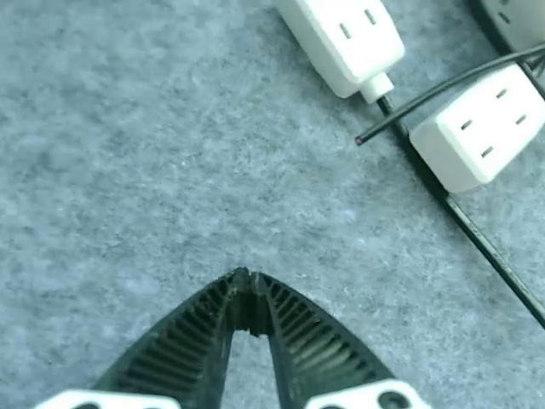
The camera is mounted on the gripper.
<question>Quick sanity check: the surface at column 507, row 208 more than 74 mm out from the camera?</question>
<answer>Yep</answer>
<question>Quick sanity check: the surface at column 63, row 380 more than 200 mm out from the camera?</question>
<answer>Nope</answer>
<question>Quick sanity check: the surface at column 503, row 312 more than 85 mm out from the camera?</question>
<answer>Yep</answer>
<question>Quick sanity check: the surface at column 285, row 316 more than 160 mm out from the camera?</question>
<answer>Nope</answer>
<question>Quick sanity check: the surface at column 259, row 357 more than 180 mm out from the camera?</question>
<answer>Nope</answer>
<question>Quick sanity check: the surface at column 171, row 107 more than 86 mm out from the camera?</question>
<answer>Yep</answer>
